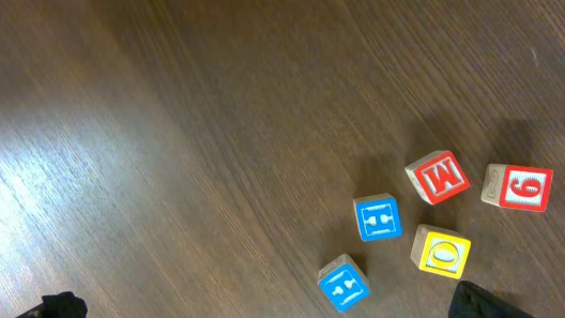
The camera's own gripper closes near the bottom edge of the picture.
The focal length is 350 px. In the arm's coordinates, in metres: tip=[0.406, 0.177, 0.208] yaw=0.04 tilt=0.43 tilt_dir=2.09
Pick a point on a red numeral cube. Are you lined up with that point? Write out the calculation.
Red numeral cube: at (436, 175)
Going straight down, the gripper lands at: (307, 208)
Error right in the image: about 0.094 m
Error up in the image: about 0.031 m
Image right, in the arm's axes = (cos(yaw), sin(yaw)) = (cos(0.04), sin(0.04)) = (0.999, 0.040)
Image up, in the arm's axes = (-sin(yaw), cos(yaw)) = (-0.040, 0.999)
Move = error right * image right + error up * image up = 0.094 * (0.999, 0.040) + 0.031 * (-0.040, 0.999) = (0.093, 0.035) m
Goal = tip + move = (0.406, 0.177) + (0.093, 0.035) = (0.499, 0.212) m
Length of the move = sqrt(0.093^2 + 0.035^2) = 0.099 m
Lined up (within 0.02 m)? 0.099 >= 0.02, so no
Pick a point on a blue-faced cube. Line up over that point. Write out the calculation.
Blue-faced cube: at (377, 211)
Going straight down, the gripper lands at: (307, 208)
Error right in the image: about 0.054 m
Error up in the image: about 0.003 m
Image right, in the arm's axes = (cos(yaw), sin(yaw)) = (cos(0.04), sin(0.04)) = (0.999, 0.040)
Image up, in the arm's axes = (-sin(yaw), cos(yaw)) = (-0.040, 0.999)
Move = error right * image right + error up * image up = 0.054 * (0.999, 0.040) + 0.003 * (-0.040, 0.999) = (0.054, 0.005) m
Goal = tip + move = (0.406, 0.177) + (0.054, 0.005) = (0.460, 0.182) m
Length of the move = sqrt(0.054^2 + 0.005^2) = 0.054 m
Lined up before moving (within 0.02 m)? 0.054 >= 0.02, so no
